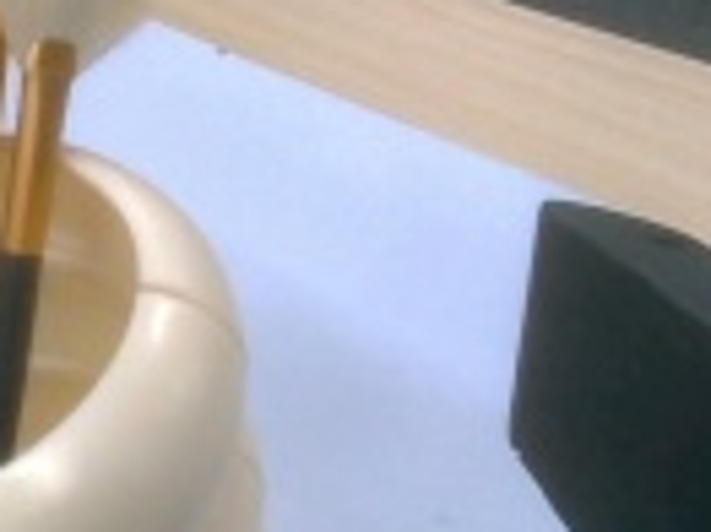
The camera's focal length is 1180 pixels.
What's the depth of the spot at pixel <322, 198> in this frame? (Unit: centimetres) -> It's about 33.0 cm away.
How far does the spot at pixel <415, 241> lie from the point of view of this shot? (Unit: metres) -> I'd say 0.316 m.
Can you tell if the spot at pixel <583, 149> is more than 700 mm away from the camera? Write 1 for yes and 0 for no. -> 0
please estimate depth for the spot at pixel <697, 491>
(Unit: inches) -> The depth is 3.4 in.
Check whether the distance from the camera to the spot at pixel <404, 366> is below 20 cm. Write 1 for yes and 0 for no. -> 0
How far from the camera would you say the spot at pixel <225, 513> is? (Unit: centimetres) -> That's 18.0 cm.
